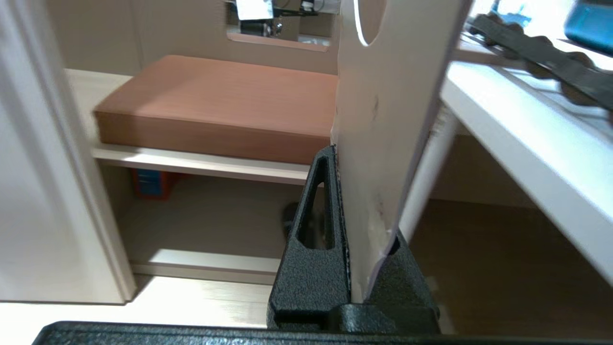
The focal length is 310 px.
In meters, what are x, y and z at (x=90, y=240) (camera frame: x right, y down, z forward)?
(-0.497, 0.154, 0.698)

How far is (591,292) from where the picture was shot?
1121 mm

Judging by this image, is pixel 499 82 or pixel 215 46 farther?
pixel 215 46

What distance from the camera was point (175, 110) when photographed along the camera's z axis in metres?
0.703

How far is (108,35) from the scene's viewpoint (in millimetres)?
985

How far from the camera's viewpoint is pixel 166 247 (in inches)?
36.74

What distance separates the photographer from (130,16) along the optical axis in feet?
3.132

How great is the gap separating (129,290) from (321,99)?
745 millimetres

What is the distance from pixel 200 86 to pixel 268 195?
485mm

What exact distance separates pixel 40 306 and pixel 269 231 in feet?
2.121

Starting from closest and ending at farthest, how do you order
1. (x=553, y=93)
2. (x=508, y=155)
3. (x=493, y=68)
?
(x=508, y=155), (x=553, y=93), (x=493, y=68)

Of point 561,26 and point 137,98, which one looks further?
point 561,26

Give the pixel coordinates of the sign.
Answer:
[383, 120]

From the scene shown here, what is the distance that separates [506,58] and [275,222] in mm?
800

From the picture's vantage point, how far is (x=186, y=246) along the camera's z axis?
3.105ft

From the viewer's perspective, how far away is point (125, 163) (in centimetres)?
68.9

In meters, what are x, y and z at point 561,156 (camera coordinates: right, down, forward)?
(0.241, -0.016, 0.290)

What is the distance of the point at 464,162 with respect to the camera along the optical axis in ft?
4.194
